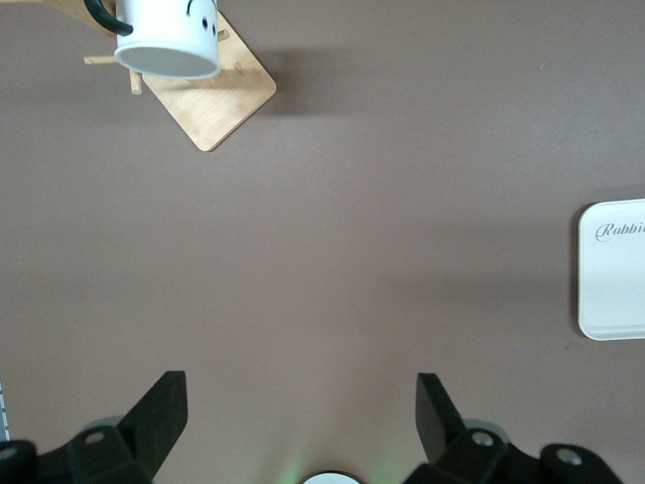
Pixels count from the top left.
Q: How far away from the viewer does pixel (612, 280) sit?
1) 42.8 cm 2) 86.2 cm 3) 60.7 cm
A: 3
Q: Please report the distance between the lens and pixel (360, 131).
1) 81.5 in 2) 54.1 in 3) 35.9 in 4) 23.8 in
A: 4
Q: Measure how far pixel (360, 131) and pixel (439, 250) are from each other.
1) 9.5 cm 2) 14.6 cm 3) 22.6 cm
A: 3
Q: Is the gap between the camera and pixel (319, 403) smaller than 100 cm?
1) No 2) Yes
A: 2
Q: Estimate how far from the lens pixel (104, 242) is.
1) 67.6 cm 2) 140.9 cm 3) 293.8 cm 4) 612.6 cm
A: 1
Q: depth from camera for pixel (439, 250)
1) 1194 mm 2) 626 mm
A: 2
